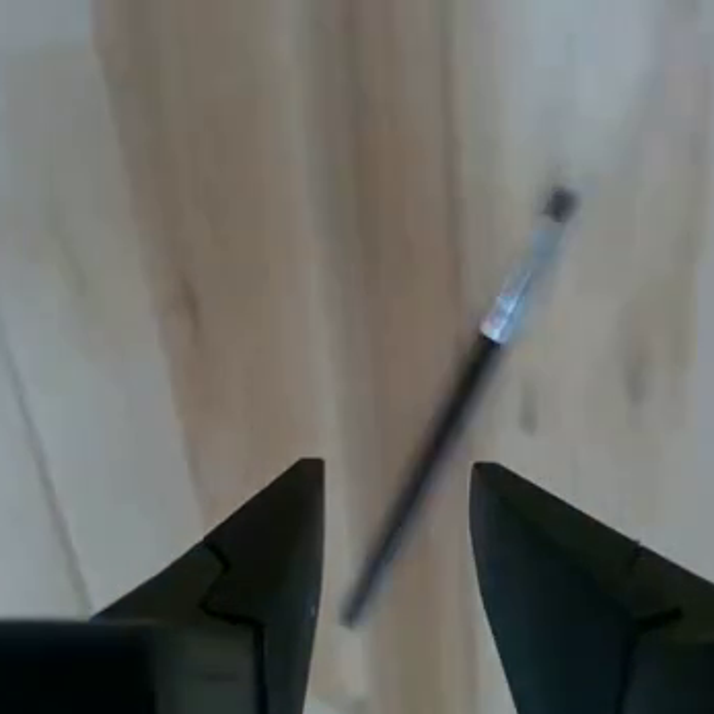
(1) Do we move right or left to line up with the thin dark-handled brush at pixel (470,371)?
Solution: From what I can see, right.
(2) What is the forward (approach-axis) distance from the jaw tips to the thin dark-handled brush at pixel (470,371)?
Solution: About 62 mm, forward only.
